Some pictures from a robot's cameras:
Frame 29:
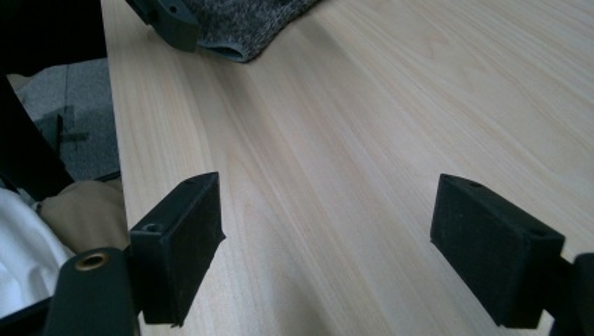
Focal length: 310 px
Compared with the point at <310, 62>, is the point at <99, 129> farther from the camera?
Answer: Yep.
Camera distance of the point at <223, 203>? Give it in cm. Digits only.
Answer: 17.8
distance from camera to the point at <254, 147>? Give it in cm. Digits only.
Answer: 19.9
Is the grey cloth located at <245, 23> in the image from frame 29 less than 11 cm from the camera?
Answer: Nope.
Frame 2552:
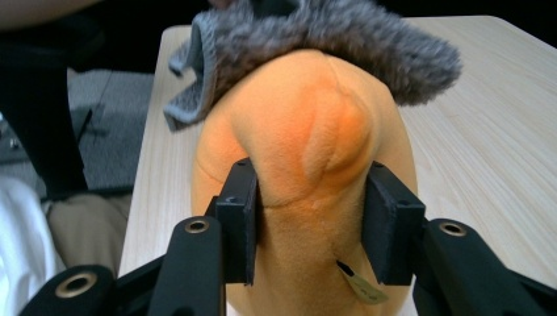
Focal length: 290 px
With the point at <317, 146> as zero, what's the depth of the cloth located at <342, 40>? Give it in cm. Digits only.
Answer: 2.4
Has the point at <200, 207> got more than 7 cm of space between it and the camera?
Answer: Yep.
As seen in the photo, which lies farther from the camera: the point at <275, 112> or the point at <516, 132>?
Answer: point at <516, 132>
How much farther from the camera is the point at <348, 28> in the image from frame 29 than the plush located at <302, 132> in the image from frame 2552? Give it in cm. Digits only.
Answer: 18.3
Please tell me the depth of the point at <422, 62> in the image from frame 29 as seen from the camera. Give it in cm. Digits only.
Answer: 22.9
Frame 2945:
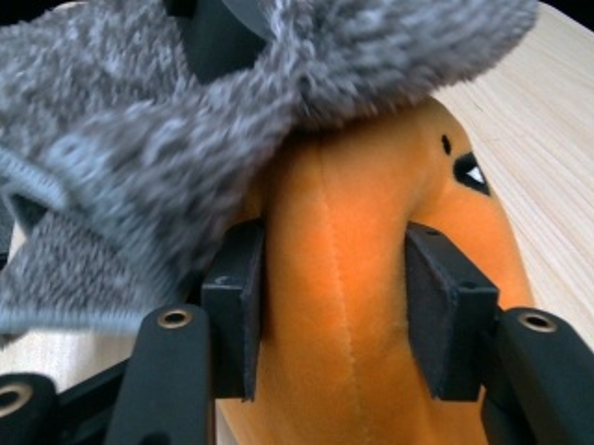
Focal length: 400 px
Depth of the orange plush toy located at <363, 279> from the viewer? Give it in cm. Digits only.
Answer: 8.6
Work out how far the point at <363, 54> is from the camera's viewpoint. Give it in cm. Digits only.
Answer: 8.8
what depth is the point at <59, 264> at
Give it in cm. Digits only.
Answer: 9.7
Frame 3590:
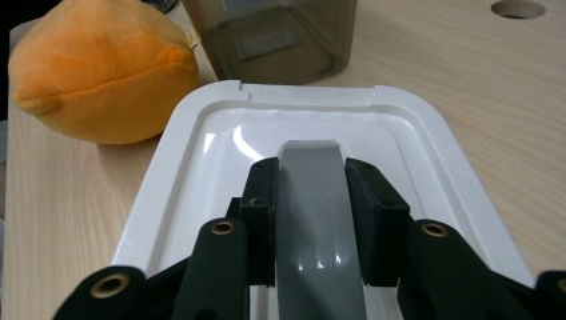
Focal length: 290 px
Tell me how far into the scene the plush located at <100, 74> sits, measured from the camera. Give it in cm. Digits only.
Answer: 18.4
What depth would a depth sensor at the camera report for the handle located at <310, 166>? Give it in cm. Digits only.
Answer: 9.2
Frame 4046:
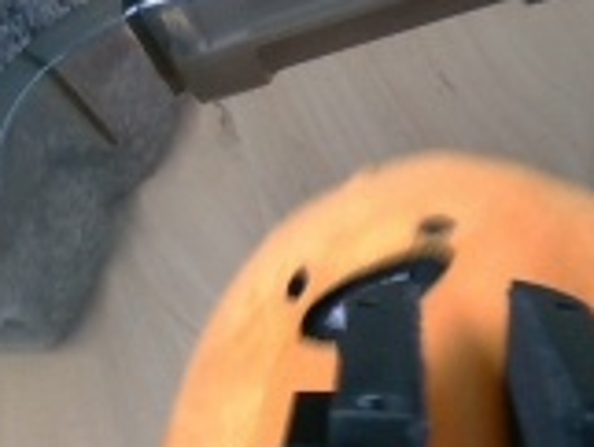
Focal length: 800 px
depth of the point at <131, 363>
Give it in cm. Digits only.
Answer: 27.8
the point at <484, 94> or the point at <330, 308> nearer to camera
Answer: point at <330, 308>
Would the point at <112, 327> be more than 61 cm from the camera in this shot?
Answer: Nope.
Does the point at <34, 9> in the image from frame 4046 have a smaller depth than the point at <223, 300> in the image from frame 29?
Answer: Nope.
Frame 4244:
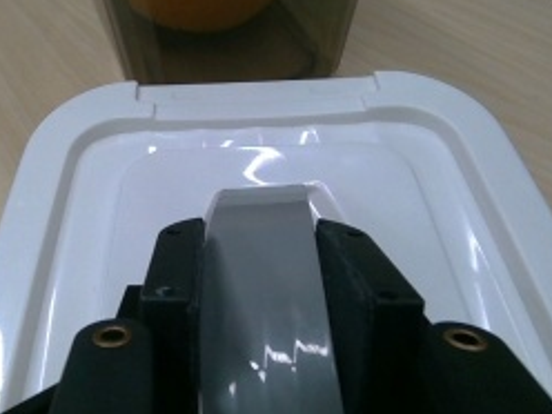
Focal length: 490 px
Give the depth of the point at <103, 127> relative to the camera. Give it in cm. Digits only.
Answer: 17.2
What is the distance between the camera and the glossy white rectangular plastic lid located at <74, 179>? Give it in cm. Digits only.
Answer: 16.0
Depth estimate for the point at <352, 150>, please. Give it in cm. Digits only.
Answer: 18.4
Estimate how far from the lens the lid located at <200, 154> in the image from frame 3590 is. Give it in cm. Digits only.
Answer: 15.5
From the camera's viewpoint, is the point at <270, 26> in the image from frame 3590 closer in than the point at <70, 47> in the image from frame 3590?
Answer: Nope.
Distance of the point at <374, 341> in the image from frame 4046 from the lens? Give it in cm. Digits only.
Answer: 8.4
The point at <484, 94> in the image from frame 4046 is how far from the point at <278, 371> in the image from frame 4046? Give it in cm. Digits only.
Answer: 20.5
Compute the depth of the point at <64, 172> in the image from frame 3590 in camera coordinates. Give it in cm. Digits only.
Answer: 24.8
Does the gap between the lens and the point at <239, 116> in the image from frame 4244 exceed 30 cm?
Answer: Nope.
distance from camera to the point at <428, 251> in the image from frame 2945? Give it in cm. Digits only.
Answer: 8.3
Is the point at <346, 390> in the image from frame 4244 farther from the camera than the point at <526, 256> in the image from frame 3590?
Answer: Nope.
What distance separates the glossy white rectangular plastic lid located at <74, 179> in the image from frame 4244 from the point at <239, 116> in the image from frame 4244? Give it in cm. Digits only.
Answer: 6.4
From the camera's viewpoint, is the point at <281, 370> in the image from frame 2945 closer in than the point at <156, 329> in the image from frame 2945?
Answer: Nope.
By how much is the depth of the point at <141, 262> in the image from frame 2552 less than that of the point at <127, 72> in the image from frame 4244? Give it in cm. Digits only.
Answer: 6.4
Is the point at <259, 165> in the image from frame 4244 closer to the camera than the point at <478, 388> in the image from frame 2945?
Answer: Nope.
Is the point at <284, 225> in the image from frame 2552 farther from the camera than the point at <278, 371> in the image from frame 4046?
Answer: Nope.
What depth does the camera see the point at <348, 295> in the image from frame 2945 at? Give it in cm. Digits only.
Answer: 8.4
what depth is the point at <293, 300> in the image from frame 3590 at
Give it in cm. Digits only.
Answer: 7.0
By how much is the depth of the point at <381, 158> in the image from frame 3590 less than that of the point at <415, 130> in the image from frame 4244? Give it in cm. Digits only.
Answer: 4.3
